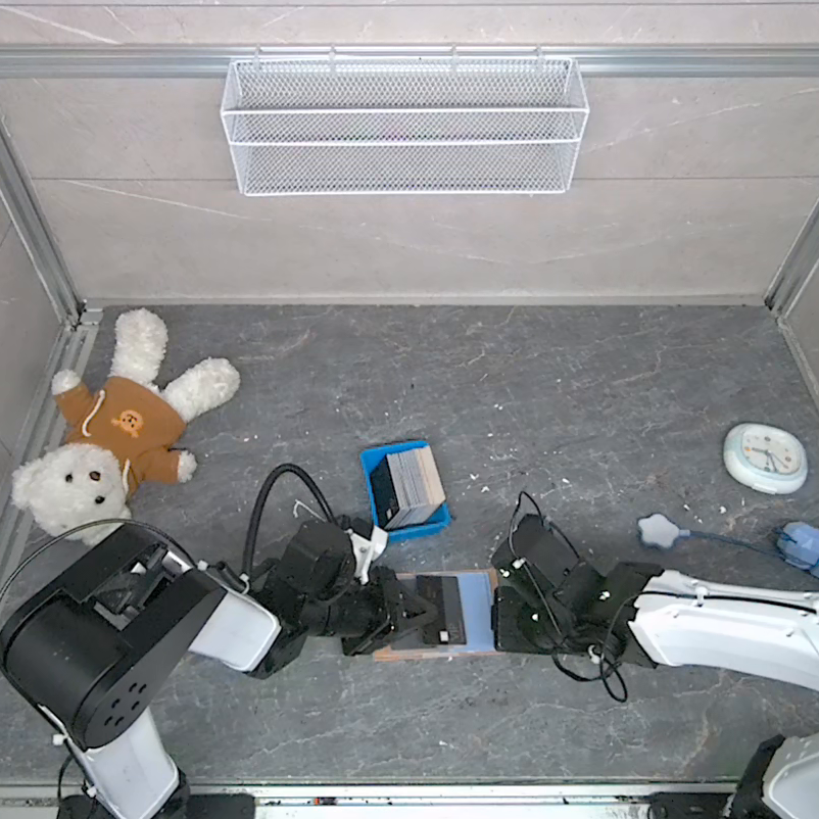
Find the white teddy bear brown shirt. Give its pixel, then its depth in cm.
(123, 429), 97.4 cm
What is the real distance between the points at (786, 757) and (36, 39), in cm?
111.7
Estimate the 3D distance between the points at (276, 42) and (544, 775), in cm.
90.2
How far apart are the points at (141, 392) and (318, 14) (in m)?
0.536
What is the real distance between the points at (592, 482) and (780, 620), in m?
0.505
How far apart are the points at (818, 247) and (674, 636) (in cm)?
82.1
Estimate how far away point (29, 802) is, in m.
0.780
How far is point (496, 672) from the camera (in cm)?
86.1
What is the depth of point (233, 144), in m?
0.898
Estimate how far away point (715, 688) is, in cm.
85.0
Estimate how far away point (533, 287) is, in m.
1.254
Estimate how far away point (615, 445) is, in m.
1.061
